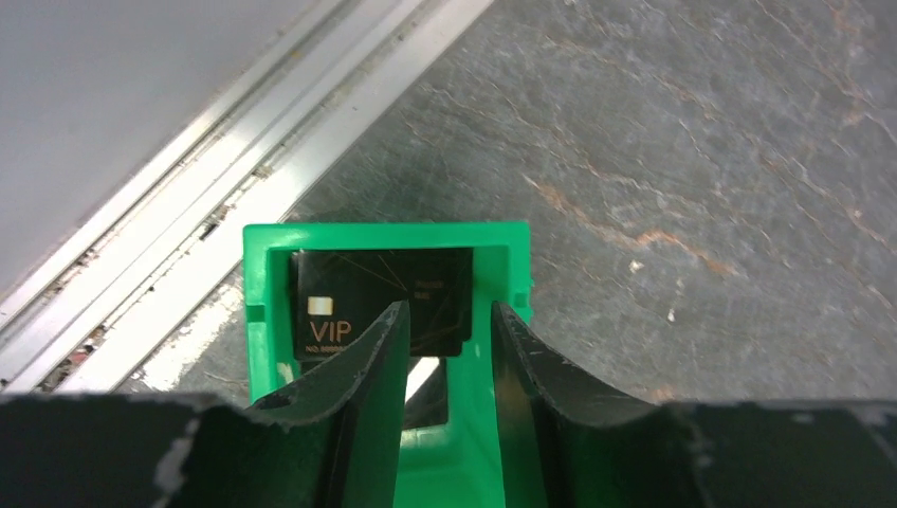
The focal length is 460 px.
- How far off are the gripper fingertips from the dark credit card at (350, 280)? Say it as you would aloud.
- nine centimetres
